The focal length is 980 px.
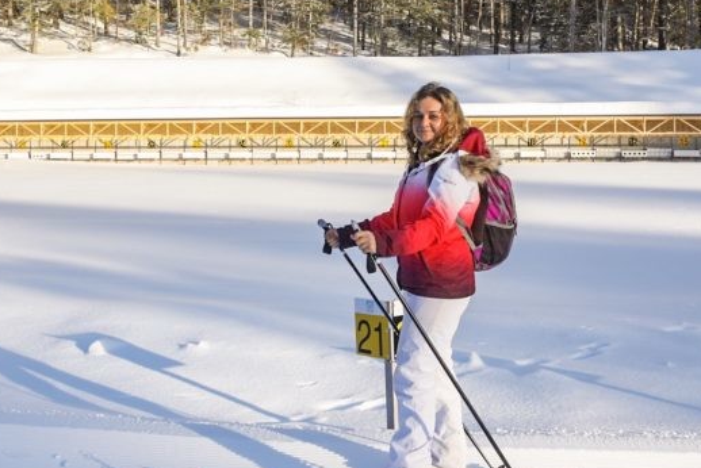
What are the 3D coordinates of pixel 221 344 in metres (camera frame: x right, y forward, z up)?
(-0.93, 7.00, -0.79)

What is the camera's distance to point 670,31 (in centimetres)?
4938

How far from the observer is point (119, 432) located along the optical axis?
4.75m

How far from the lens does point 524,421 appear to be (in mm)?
5558

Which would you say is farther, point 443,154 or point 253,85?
point 253,85

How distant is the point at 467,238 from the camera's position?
3.69 meters

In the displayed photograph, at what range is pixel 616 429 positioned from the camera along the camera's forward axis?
17.6 ft

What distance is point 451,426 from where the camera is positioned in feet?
13.5

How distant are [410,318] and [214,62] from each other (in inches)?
1378

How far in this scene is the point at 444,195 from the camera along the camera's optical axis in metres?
3.59

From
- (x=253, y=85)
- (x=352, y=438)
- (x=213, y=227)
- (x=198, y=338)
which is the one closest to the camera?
(x=352, y=438)

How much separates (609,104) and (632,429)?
25227 millimetres

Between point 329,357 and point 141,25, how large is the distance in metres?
39.7

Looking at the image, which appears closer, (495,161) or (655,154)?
(495,161)

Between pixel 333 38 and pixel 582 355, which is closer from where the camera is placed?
pixel 582 355

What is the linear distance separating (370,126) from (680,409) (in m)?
24.2

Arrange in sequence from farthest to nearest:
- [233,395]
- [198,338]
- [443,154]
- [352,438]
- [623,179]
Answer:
1. [623,179]
2. [198,338]
3. [233,395]
4. [352,438]
5. [443,154]

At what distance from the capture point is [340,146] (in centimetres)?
2869

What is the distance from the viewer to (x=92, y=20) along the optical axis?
46173mm

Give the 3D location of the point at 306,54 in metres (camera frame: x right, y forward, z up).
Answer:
(-2.14, 47.30, 8.77)

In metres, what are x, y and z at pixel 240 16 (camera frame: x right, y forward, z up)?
(-6.07, 52.97, 12.01)

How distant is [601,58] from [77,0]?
2270 centimetres

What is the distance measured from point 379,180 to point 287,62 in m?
17.8
